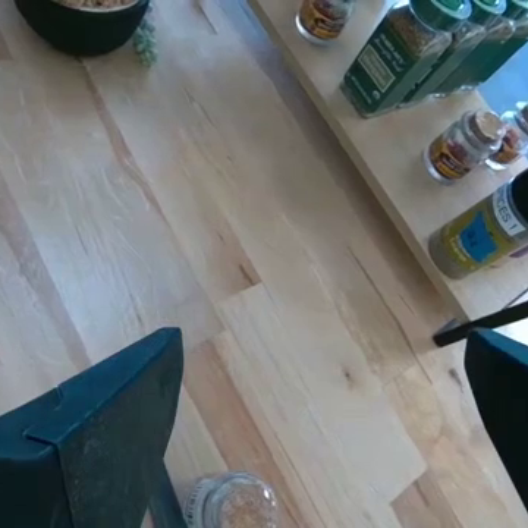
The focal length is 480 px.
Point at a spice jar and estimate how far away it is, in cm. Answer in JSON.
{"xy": [467, 144], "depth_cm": 37.8}
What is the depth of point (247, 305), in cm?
34.3
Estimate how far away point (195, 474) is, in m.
0.29
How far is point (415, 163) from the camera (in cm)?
40.7
